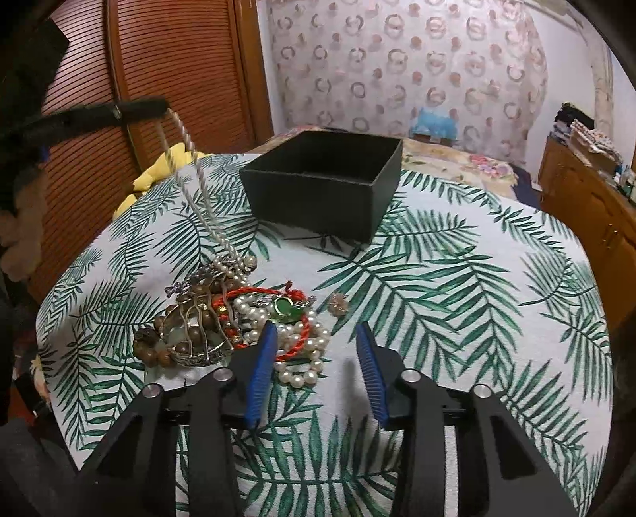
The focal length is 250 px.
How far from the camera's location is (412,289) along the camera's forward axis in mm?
167

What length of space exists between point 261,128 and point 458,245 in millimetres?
1494

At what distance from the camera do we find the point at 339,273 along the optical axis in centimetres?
18.5

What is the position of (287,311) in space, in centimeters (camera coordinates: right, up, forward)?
(-1.8, -2.7, 15.0)

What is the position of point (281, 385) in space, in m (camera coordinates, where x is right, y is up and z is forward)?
(-0.021, -0.068, 0.131)

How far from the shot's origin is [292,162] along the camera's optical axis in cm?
27.7

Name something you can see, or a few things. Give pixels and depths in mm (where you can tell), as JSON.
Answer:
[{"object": "bench", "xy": [456, 317], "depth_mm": 146}, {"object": "pearl strand", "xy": [201, 179]}]

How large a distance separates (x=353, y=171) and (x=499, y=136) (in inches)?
75.42

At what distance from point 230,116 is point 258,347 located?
1360 millimetres

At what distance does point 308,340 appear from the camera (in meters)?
0.135

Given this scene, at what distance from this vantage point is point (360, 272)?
18.3cm

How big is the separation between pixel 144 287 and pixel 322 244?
179 millimetres

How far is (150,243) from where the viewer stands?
246mm

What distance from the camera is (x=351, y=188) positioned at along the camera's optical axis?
169mm

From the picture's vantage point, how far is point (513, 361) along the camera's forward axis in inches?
4.50

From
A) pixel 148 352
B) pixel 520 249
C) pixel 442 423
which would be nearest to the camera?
pixel 442 423

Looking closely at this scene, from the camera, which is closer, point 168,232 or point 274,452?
point 274,452

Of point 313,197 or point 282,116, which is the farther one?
point 282,116
